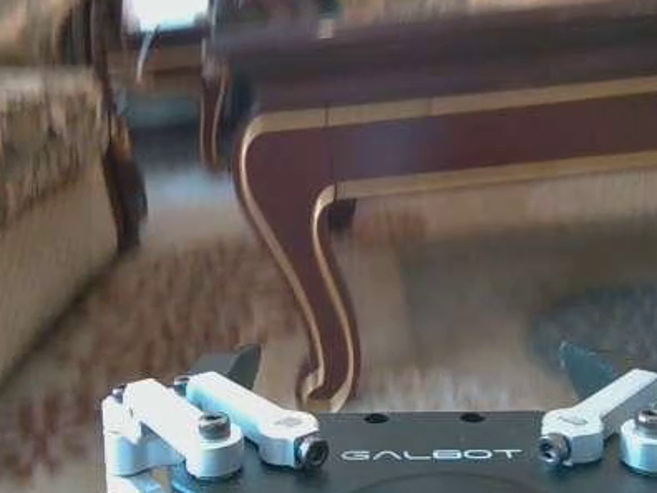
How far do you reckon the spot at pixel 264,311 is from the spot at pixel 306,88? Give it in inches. Approximately 23.0in.
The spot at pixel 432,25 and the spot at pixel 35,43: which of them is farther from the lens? The spot at pixel 35,43.
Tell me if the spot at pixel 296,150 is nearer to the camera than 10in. No.
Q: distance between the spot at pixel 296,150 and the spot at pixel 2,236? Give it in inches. Approximately 21.5in.
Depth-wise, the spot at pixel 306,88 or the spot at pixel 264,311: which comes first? The spot at pixel 306,88.
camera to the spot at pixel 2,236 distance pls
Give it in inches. Approximately 41.3in.
